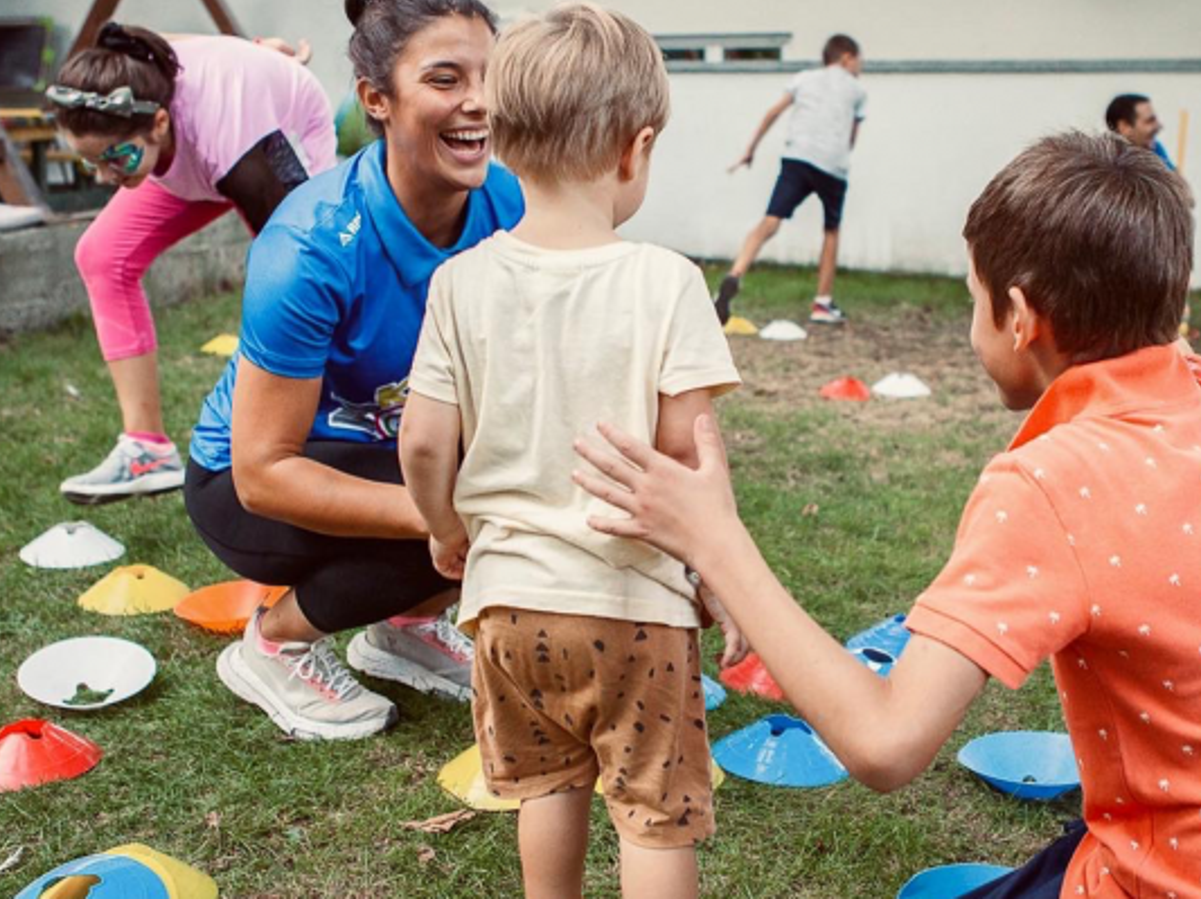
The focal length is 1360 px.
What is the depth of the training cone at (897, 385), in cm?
593.4
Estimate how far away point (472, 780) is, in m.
2.523
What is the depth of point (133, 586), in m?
3.395
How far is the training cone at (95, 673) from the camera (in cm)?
295.1
